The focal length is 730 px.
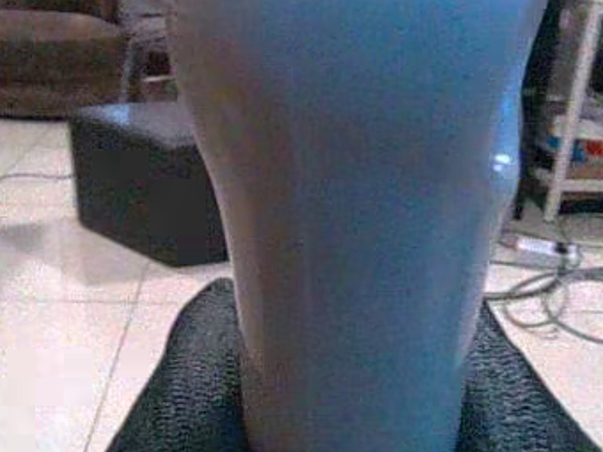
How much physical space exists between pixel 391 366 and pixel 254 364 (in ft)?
0.037

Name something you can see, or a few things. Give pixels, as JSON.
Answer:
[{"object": "brown armchair", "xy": [34, 18]}]

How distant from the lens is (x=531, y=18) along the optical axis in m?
0.063

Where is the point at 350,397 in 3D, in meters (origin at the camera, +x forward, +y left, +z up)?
(0.056, -0.004, -0.013)

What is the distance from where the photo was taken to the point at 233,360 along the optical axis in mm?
70

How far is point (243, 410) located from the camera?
6.3 centimetres

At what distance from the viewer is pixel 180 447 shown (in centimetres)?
6.1

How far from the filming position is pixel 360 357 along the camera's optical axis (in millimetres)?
55

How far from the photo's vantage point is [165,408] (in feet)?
0.213

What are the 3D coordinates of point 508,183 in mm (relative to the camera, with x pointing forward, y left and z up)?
(59, -17, 3)

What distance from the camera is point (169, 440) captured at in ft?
0.202

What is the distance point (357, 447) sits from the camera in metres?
0.057
